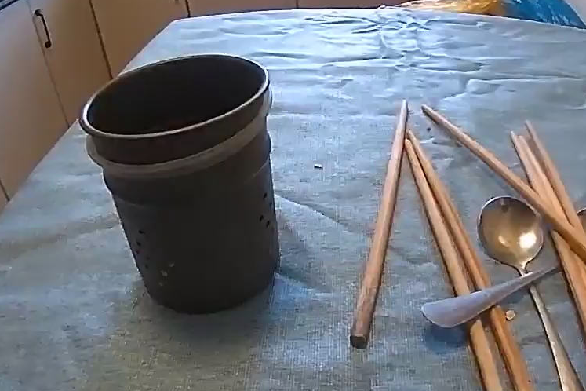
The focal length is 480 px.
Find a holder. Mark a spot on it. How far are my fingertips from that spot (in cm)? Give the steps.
Where the fingertips would meet: pixel (264, 383), depth ≈ 13.1 cm
Holder: pixel (183, 185), depth ≈ 18.2 cm
Ahead = object depth - fingertip depth = 18.2 - 13.1 = 5.1 cm
Right of the fingertips ≈ -3.1 cm
Down from the fingertips ≈ -6.3 cm
Straight-line distance = sqrt(ahead^2 + right^2 + down^2) = sqrt(5.1^2 + (-3.1)^2 + (-6.3)^2) = 8.7 cm
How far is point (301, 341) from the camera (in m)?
0.215
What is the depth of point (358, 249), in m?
0.255
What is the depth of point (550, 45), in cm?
47.2
